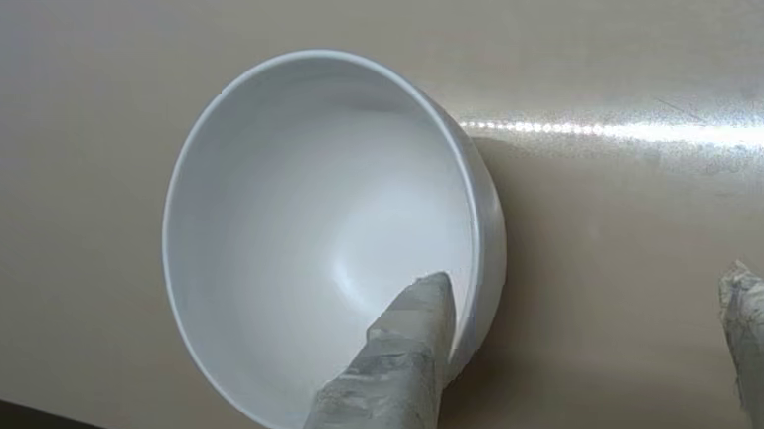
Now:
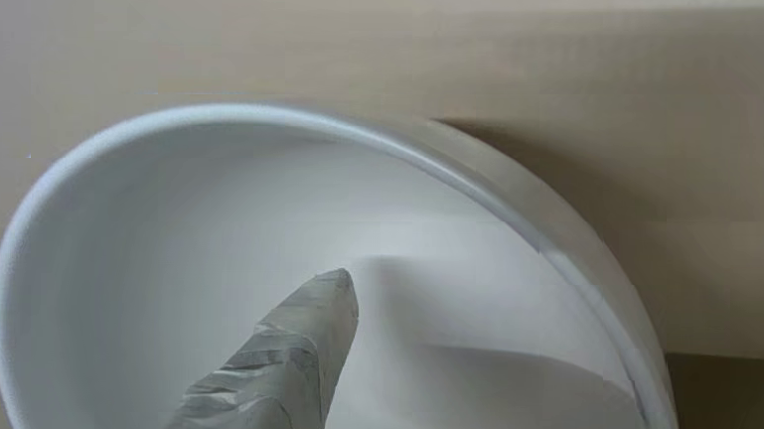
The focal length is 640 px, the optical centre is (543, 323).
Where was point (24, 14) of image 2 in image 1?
[229, 74]
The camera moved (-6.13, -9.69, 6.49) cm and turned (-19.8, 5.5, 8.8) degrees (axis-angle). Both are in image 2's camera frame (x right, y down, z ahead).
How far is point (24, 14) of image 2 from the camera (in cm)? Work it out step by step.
In image 1: (229, 74)
Lens distortion: small
Without the rotation = (229, 74) rotated by (19.8, -5.5, -8.8) degrees = (-1, -184)
Disparity in y = -184 − 14 = -198 px
Pixels from centre = -184 − 323 = -507 px
Depth = (focal length × move down − pixels from centre × move ahead) ÷ disparity = (640 × (-9.69) − (-507) × 6.49) ÷ (-198) = (-6201.6 − (-3290.43)) ÷ (-198) = -2911.17 ÷ (-198) = 14.7 cm
